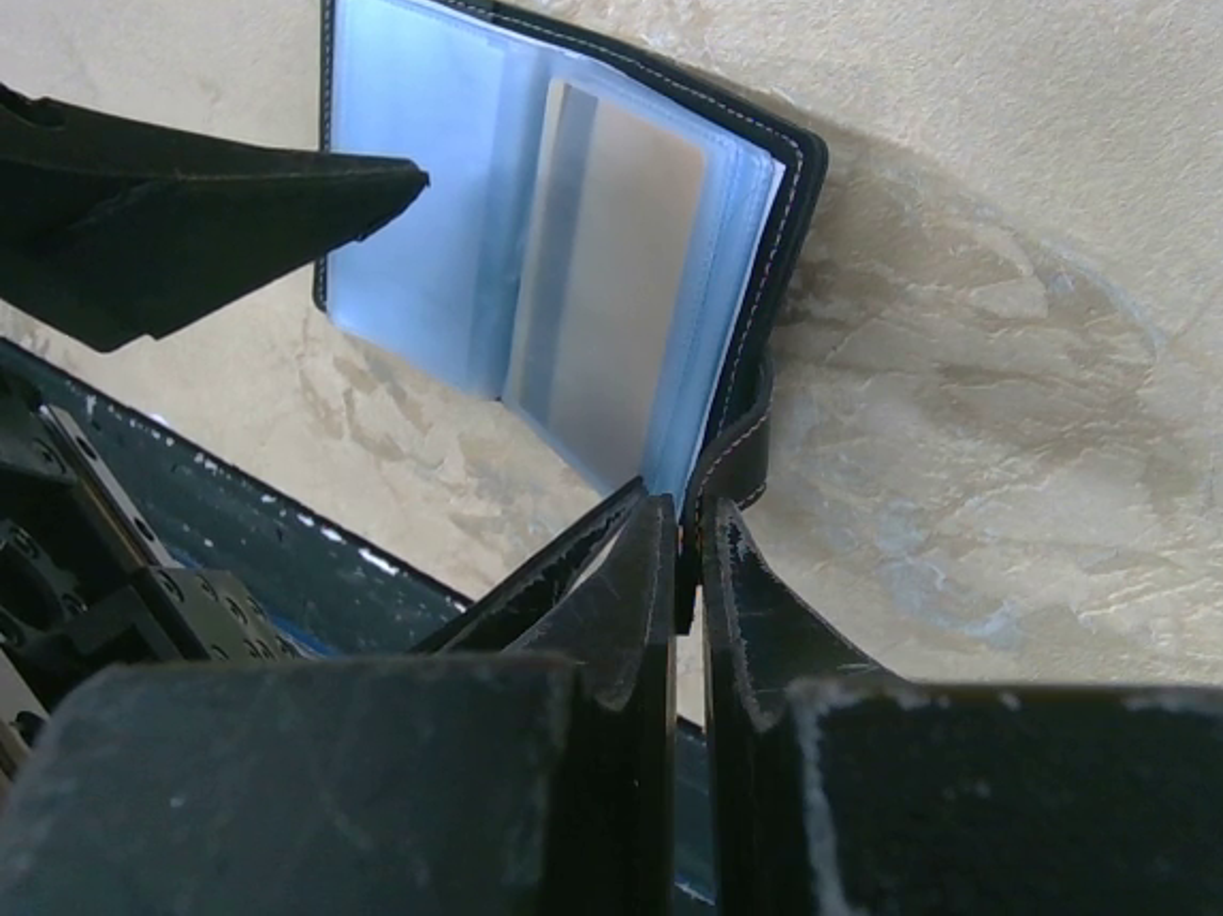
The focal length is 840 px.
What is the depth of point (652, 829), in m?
0.061
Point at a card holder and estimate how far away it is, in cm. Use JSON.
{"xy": [590, 263], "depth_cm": 19.2}
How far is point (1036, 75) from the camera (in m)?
0.153
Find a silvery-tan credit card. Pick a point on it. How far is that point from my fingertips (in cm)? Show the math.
Where the fingertips would meet: pixel (692, 517), depth ≈ 14.9 cm
Silvery-tan credit card: pixel (620, 180), depth ≈ 17.9 cm
Ahead = object depth − fingertip depth = 17.9 − 14.9 = 3.0 cm
Right of the fingertips ≈ -1.6 cm
Down from the fingertips ≈ -6.8 cm
Straight-line distance = √(ahead² + right² + down²) = √(3.0² + (-1.6)² + (-6.8)²) = 7.6 cm
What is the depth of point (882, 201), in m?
0.175
